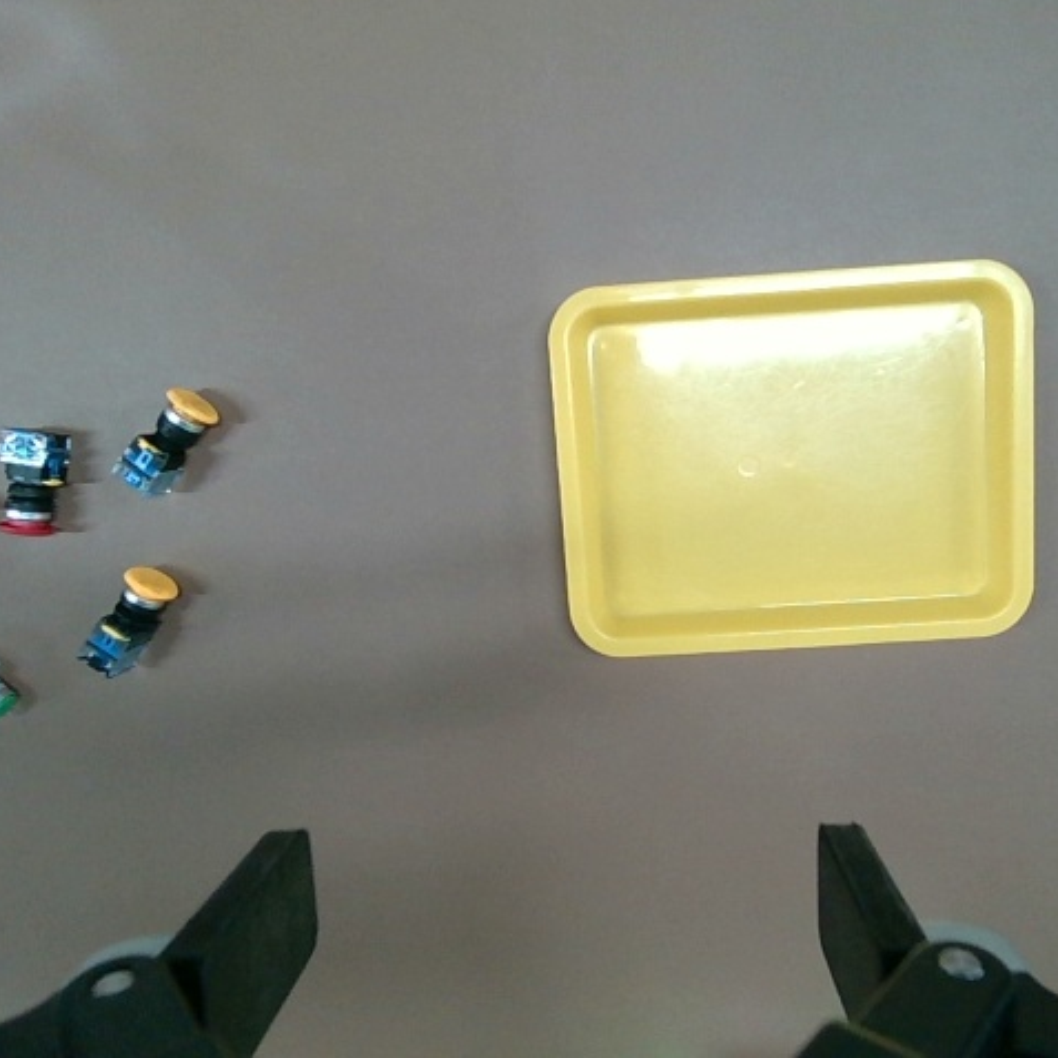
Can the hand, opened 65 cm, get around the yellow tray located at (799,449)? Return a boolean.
True
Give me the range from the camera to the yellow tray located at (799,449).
624 mm
